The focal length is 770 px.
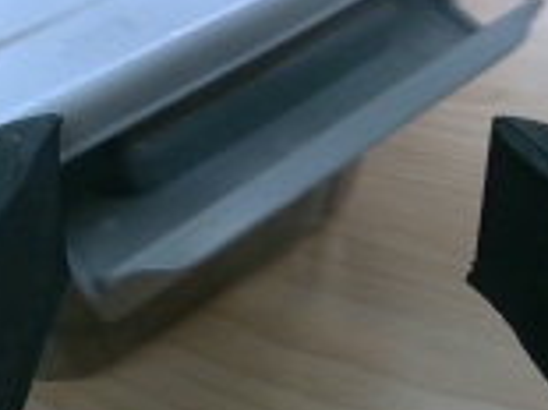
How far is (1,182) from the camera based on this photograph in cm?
8.0

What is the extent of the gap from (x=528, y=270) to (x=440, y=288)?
13.8cm

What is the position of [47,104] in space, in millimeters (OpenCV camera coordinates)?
(-30, -13, 99)

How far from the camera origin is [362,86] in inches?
6.67

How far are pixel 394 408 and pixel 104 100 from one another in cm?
13.7

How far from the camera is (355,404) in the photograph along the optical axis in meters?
0.211

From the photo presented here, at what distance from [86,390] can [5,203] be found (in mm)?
146

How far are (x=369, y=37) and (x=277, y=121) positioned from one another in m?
0.030

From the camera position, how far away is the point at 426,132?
0.263 meters

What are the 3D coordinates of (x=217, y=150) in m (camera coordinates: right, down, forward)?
(-0.012, -0.011, 0.155)

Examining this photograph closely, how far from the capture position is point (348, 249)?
0.779 ft

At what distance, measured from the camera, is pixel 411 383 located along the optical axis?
21.5 cm

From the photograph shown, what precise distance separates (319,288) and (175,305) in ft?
0.140

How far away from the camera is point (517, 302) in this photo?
0.098m

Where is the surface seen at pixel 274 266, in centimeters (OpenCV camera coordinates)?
(-0.1, 1.8, 23.3)

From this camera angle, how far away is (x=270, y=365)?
216 millimetres

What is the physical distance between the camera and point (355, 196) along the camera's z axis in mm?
247
